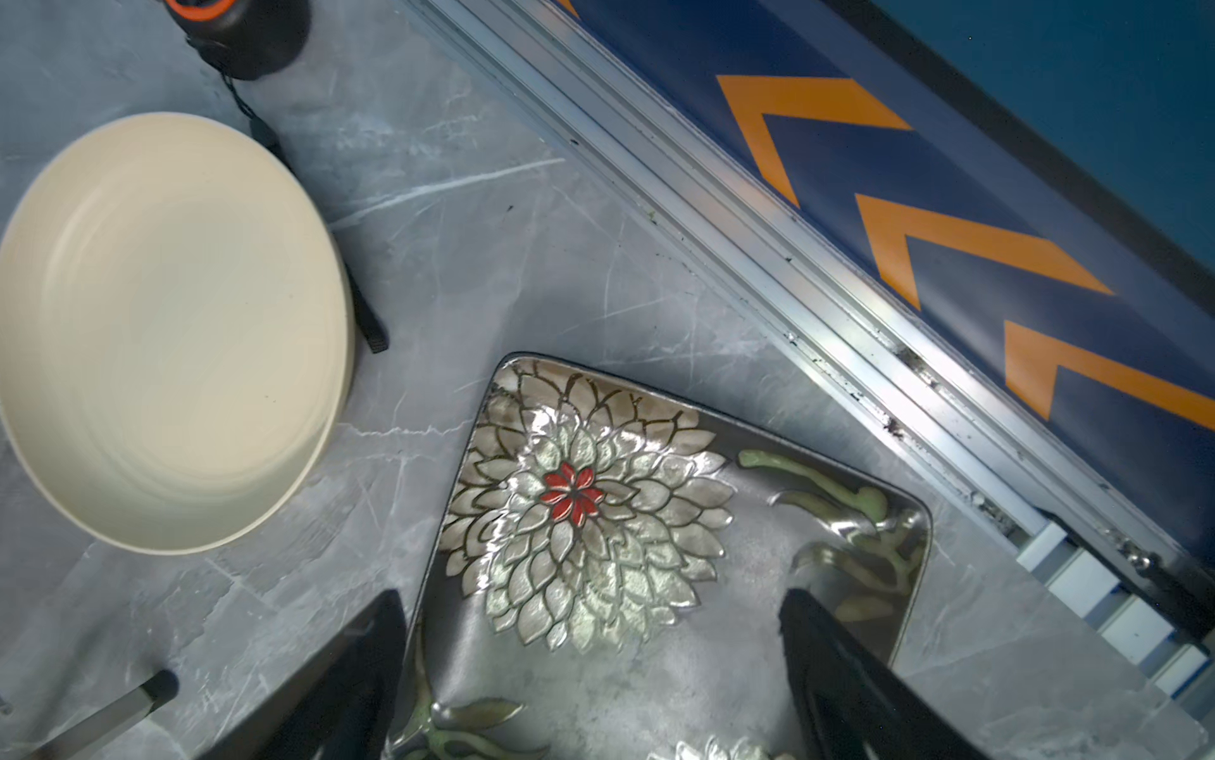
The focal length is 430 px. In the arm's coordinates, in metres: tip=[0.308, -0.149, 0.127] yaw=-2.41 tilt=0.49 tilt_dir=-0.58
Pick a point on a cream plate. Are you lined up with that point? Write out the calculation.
Cream plate: at (174, 299)
Spot straight below the gripper: (619, 486)
Gap right in the picture ≈ -0.236 m
Gap up in the picture ≈ 0.086 m
Picture right, in the arm's axes = (cos(yaw), sin(yaw)) = (cos(-2.41), sin(-2.41)) = (-0.744, -0.668)
Picture up, in the arm's axes = (-sin(yaw), cos(yaw)) = (0.668, -0.744)
Move = gap right × picture right + gap up × picture up = -0.236 × (-0.744, -0.668) + 0.086 × (0.668, -0.744) = (0.233, 0.094) m
Target = tip + move = (0.308, -0.149) + (0.233, 0.094) = (0.541, -0.055) m
Distance to move = √(0.233² + 0.094²) = 0.251 m
Lined up (within 0.02 m)? 0.251 ≥ 0.02, so no
